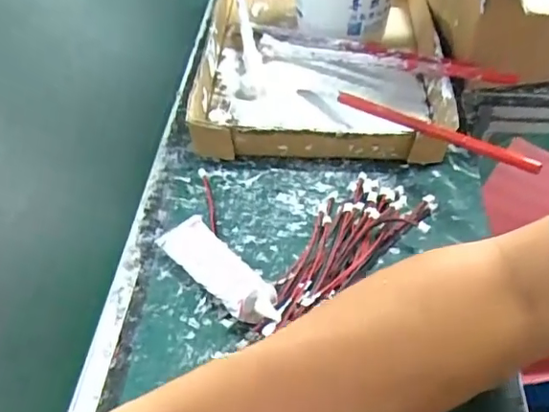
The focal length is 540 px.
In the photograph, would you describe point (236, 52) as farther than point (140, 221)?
Yes

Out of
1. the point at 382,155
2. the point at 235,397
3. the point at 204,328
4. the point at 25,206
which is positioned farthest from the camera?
the point at 25,206

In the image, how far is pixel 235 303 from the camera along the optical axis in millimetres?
377

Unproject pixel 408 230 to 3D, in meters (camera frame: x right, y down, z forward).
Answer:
(0.106, 0.019, 0.416)

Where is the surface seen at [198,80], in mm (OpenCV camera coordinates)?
(-68, -117, 526)

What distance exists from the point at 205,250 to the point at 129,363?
0.094 m

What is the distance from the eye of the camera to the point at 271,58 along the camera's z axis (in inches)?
23.16

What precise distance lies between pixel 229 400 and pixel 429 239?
22.3cm

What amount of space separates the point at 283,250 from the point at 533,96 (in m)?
0.327

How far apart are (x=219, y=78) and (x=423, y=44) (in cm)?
23.6

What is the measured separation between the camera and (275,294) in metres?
0.380

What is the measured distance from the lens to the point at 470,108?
566 millimetres

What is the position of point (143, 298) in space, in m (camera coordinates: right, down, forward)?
(-0.092, 0.066, 0.400)

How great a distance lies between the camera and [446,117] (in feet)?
1.592

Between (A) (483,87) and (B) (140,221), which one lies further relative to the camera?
(A) (483,87)

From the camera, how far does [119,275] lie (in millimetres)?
417

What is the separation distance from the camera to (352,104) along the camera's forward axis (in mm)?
504

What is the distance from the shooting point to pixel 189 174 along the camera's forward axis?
486 mm

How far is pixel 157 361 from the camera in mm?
363

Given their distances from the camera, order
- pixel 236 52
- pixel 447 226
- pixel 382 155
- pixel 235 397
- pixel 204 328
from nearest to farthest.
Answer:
1. pixel 235 397
2. pixel 204 328
3. pixel 447 226
4. pixel 382 155
5. pixel 236 52

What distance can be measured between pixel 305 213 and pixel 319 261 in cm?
5.2

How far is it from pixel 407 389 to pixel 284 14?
535 mm
